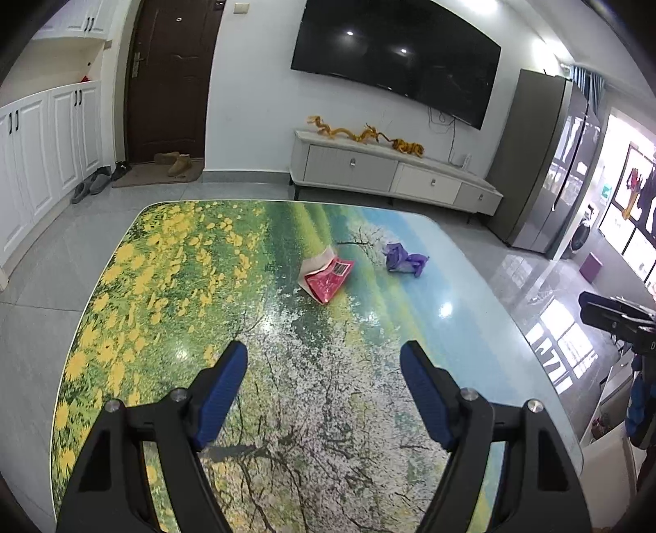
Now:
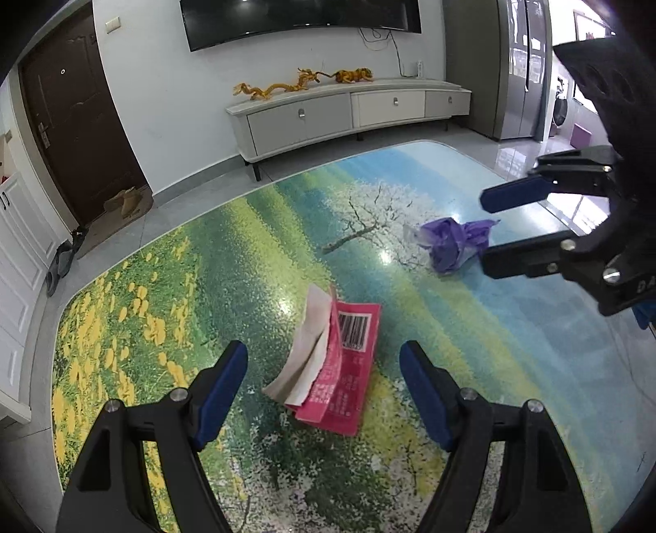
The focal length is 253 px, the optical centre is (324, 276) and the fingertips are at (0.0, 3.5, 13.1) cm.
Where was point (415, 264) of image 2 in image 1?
[378, 264]
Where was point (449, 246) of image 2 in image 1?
[394, 255]
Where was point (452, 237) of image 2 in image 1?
[398, 251]
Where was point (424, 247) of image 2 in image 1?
[384, 254]
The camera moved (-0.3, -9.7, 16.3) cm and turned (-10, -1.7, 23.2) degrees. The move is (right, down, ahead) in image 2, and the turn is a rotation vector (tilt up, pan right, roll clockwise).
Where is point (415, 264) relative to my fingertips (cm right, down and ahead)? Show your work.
In image 1: (378, 264)
Lens distortion: small
Without the rotation = (378, 264) rotated by (10, 1.7, -23.2) degrees = (369, 197)
Disparity in y = 197 − 264 = -67 px
Pixels from centre = 197 − 276 = -79 px
Depth = (focal length × move down − pixels from centre × move ahead) ÷ disparity = (253 × (-9.7) − (-79) × 16.3) ÷ (-67) = (-2454.1 − (-1287.7)) ÷ (-67) = -1166.4 ÷ (-67) = 17.4 cm
Right of the camera ≈ 6.5 cm
Down from the camera ≈ -0.8 cm
Offset = (right, down, depth) − fingertips = (6.5, -0.8, 17.4) − (0.0, 3.5, 13.1) = (6.5, -4.3, 4.3) cm
Would the fingertips close on that exact spot? no
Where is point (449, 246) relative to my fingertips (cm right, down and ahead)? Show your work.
In image 1: (394, 255)
Lens distortion: too large to triangulate
Depth ≈ 13.8 cm
Right of the camera ≈ 7.5 cm
Down from the camera ≈ -1.8 cm
Offset = (right, down, depth) − fingertips = (7.5, -1.8, 13.8) − (0.0, 3.5, 13.1) = (7.5, -5.3, 0.7) cm
Would the fingertips close on that exact spot? no
